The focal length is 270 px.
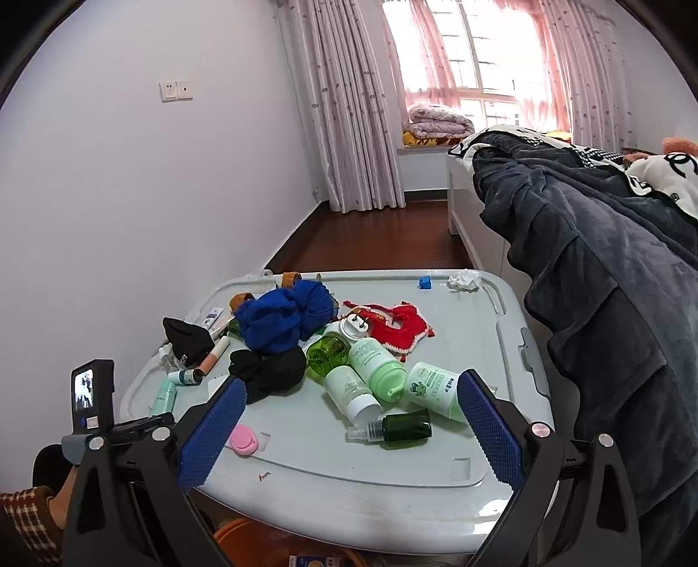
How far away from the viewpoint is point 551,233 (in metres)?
0.31

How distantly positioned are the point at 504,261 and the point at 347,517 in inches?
24.89

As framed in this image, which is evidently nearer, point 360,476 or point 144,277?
point 360,476

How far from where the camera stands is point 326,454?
0.834ft

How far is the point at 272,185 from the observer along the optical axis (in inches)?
52.55

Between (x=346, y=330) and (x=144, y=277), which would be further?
(x=144, y=277)

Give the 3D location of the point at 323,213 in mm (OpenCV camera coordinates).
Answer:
(-221, -703, 2020)

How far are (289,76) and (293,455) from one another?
2.16 m

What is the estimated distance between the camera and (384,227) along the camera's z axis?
169.3cm

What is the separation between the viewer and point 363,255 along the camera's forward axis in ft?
4.72

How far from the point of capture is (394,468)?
229mm

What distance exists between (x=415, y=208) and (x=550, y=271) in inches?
68.39

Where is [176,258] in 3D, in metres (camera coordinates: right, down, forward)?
(-0.571, -0.145, 0.729)

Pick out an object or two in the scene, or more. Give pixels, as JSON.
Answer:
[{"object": "blue packet", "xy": [314, 560]}, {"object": "dark blanket", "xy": [601, 305]}, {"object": "orange bin", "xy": [244, 543]}]

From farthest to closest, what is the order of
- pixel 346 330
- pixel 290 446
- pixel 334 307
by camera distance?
pixel 334 307
pixel 346 330
pixel 290 446

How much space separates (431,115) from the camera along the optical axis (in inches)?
61.32

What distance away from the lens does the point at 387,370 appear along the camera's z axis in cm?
28.4

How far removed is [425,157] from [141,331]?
79.85 inches
